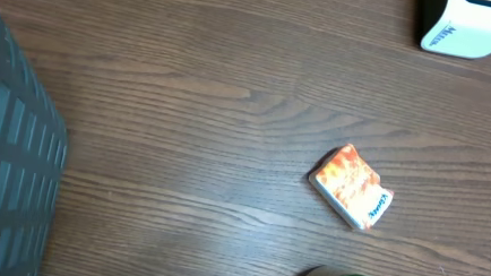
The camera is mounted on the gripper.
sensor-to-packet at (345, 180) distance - 0.36 m
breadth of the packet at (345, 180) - 0.08 m
